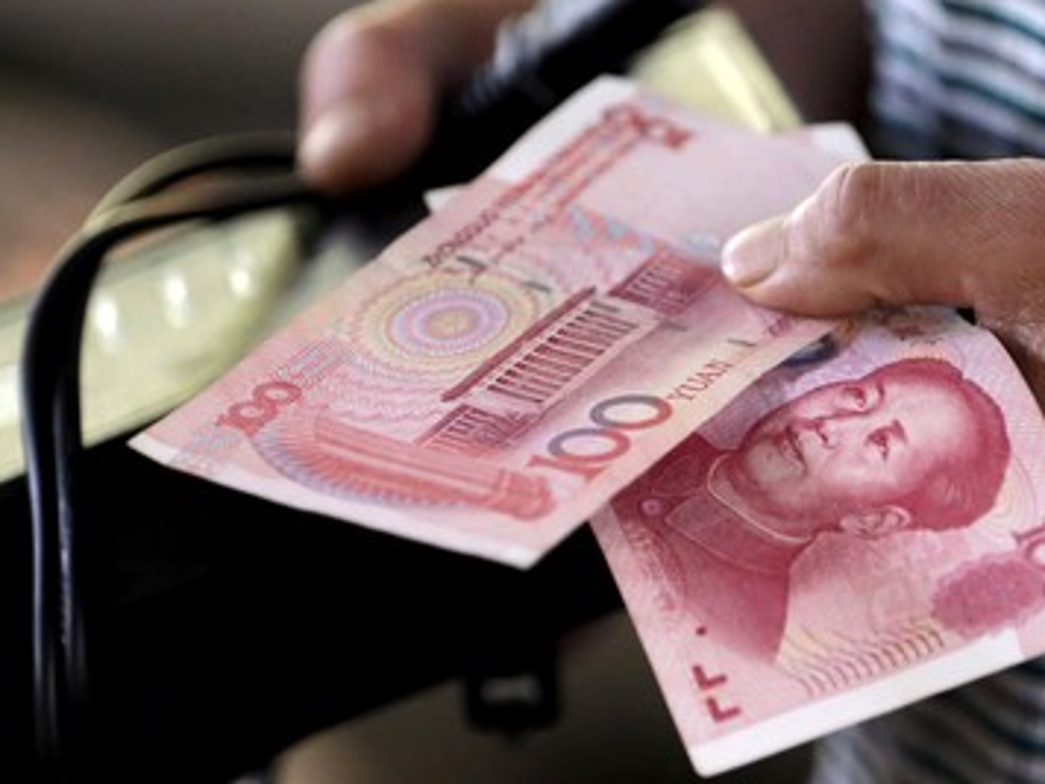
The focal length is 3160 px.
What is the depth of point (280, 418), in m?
0.544
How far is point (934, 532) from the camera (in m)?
0.530
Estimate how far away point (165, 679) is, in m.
0.566
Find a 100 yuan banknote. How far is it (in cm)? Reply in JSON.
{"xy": [521, 336], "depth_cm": 56.5}
